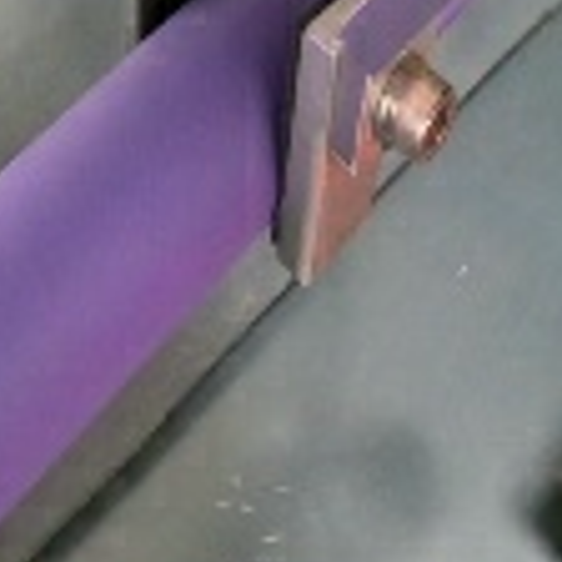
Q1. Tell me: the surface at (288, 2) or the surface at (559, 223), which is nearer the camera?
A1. The surface at (288, 2).

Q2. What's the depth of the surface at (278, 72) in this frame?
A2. Approx. 14.6 centimeters.

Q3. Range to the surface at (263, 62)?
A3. Approx. 14.5 centimeters.

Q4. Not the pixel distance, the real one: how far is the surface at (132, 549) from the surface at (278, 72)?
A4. Approx. 18.5 centimeters.

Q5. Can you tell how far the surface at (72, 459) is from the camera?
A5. Approx. 28.7 centimeters.

